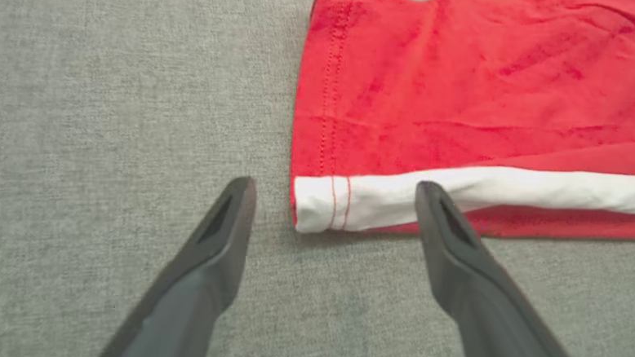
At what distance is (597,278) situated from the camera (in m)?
0.173

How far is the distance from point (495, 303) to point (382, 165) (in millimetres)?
97

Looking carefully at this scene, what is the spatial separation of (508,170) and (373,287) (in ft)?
0.212

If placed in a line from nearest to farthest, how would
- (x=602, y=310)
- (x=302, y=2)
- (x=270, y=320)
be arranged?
(x=270, y=320), (x=602, y=310), (x=302, y=2)

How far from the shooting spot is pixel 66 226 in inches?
4.84

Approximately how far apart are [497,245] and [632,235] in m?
0.076

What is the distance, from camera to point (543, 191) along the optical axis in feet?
0.479

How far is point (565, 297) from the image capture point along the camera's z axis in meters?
0.164

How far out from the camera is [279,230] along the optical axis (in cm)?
14.0

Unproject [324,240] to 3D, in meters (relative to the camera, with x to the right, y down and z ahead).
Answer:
(0.003, 0.022, 0.143)

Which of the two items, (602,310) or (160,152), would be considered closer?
(160,152)

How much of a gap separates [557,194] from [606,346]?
75mm

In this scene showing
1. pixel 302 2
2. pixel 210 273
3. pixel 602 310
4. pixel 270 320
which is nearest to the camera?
pixel 210 273

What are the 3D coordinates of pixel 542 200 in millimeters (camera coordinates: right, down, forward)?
(85, 8, 147)

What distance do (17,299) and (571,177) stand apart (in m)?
0.192

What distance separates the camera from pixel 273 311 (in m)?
0.129

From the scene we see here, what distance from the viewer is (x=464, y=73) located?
0.634 ft

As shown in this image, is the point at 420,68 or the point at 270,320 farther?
the point at 420,68

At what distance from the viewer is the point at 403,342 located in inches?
5.42

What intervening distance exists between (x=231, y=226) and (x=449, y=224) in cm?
4.6

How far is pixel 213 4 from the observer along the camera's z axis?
18.3cm

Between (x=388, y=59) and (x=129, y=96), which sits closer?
(x=129, y=96)

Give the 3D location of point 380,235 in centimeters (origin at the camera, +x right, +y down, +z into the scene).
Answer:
(2.4, 2.1, 15.0)
